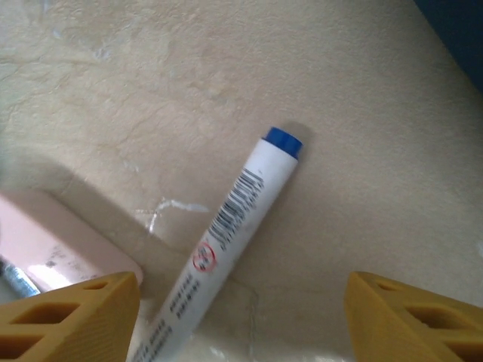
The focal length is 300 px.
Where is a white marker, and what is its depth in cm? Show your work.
Pixel: (227, 234)
Edge pixels: (199, 242), (235, 263)
Size in pixels = √((235 − 199)² + (263 − 242)²) = 42 px
True size ≈ 1.4 cm
Distance = focal length × true size / size in pixels = 300 × 1.4 / 42 = 10.0 cm
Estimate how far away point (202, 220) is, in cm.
10.2
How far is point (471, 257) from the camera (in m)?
0.089
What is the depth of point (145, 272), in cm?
10.7
